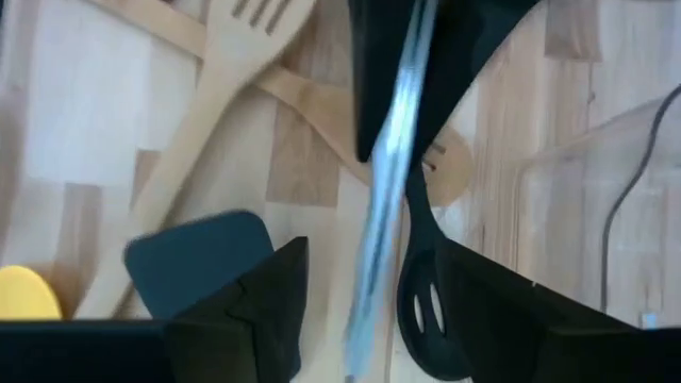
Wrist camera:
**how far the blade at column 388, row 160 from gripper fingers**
Approx. 2.9 cm

